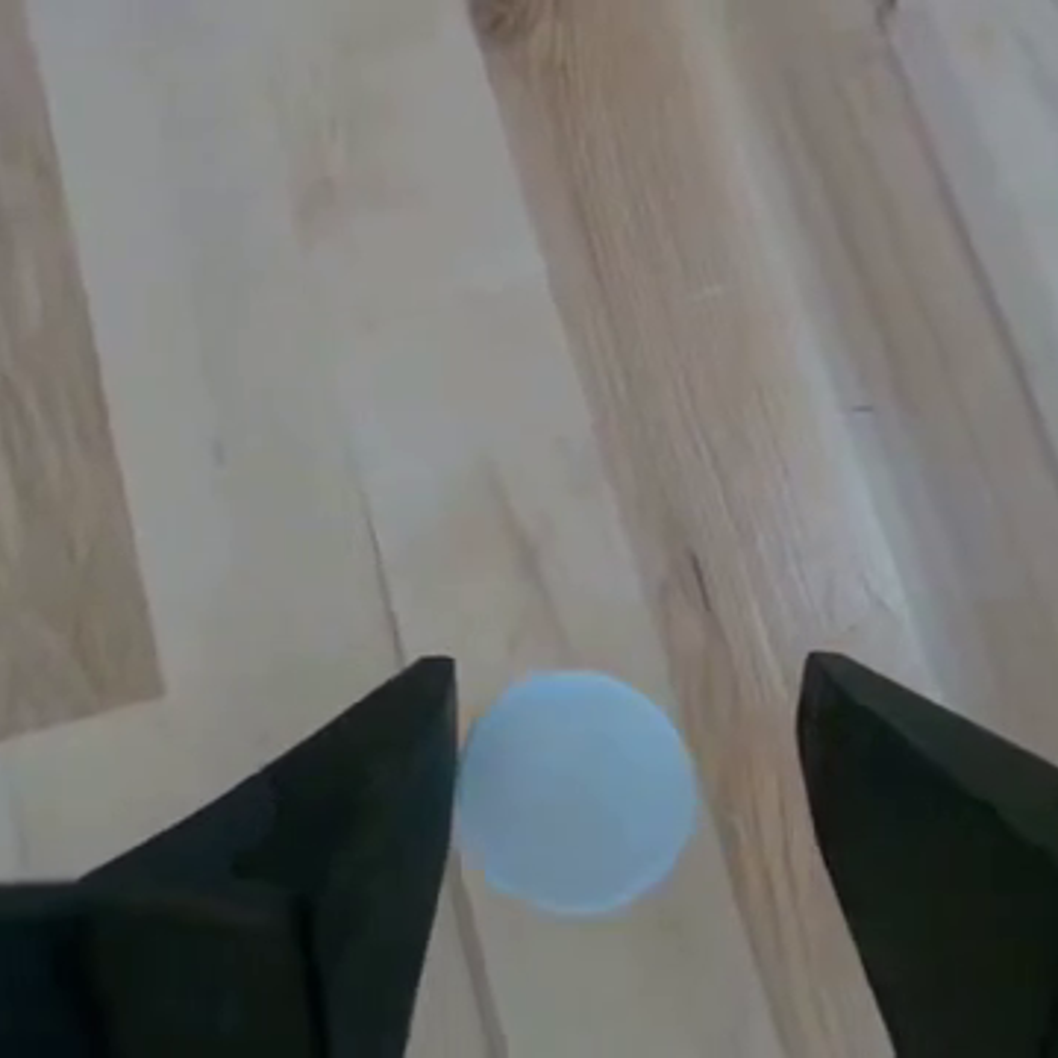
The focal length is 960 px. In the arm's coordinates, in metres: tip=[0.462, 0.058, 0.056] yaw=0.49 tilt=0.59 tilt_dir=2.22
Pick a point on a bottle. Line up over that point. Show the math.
Bottle: at (577, 792)
Spot straight below the gripper: (637, 697)
Gap right in the image ≈ -0.007 m
Gap up in the image ≈ -0.011 m
Image right, in the arm's axes = (cos(yaw), sin(yaw)) = (cos(0.49), sin(0.49)) = (0.882, 0.471)
Image up, in the arm's axes = (-sin(yaw), cos(yaw)) = (-0.471, 0.882)
Move = gap right × image right + gap up × image up = -0.007 × (0.882, 0.471) + (-0.011) × (-0.471, 0.882) = (-0.001, -0.013) m
Target = tip + move = (0.462, 0.058) + (-0.001, -0.013) = (0.461, 0.045) m
Length of the move = √((-0.001)² + (-0.013)²) = 0.013 m
Lined up before the move (within 0.02 m)? 0.013 < 0.02, so yes
